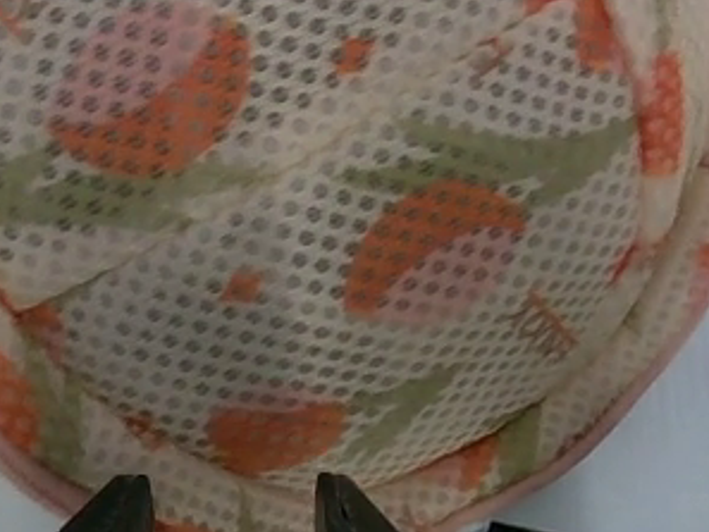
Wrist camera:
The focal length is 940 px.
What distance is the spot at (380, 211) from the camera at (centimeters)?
~15.2 cm.
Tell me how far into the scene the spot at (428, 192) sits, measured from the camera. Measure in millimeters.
~154 mm.
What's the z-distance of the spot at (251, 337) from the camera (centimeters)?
~15.2 cm.
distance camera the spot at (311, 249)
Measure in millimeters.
~150 mm.
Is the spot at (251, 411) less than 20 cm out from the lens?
Yes.
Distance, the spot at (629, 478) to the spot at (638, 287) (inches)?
~2.4 in.
